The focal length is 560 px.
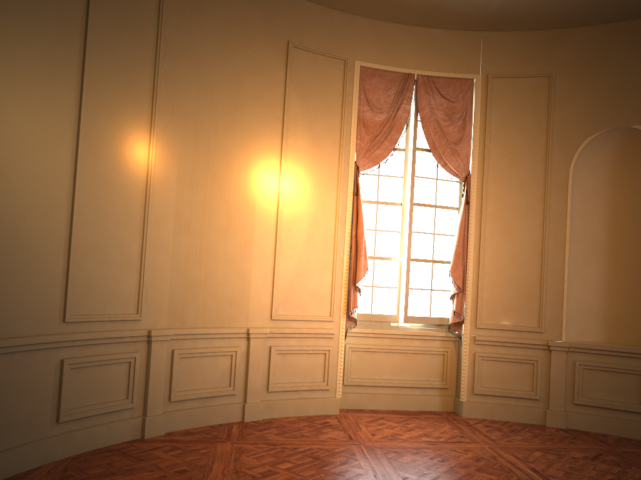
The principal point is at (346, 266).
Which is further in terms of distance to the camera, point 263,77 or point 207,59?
point 263,77

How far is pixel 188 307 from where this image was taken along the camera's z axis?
492 cm

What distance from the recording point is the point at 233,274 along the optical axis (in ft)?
17.2

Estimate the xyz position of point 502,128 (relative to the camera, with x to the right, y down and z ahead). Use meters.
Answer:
(1.72, -1.51, 6.10)

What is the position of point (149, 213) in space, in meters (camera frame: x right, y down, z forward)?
(-1.62, -0.43, 4.57)

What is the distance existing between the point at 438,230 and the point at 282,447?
3009mm

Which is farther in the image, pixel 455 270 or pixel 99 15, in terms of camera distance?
pixel 455 270

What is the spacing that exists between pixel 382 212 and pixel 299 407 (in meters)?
2.30

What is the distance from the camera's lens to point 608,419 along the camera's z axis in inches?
220

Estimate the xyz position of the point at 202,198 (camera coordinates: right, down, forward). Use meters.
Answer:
(-1.30, -0.61, 5.01)

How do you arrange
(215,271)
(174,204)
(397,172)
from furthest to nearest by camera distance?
(397,172) → (215,271) → (174,204)

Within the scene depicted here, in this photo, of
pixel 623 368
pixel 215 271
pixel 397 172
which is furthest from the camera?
pixel 397 172

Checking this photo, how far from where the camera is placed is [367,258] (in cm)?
618

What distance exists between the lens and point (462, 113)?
241 inches

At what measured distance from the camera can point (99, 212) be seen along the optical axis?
4.19m

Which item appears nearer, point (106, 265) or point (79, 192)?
point (79, 192)

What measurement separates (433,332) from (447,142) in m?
2.13

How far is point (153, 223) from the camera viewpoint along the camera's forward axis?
4.63 m

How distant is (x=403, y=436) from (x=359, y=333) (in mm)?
1390

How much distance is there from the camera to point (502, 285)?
602cm

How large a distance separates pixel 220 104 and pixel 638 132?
422cm

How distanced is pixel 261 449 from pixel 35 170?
8.58 feet

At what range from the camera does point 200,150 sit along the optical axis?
4990 mm
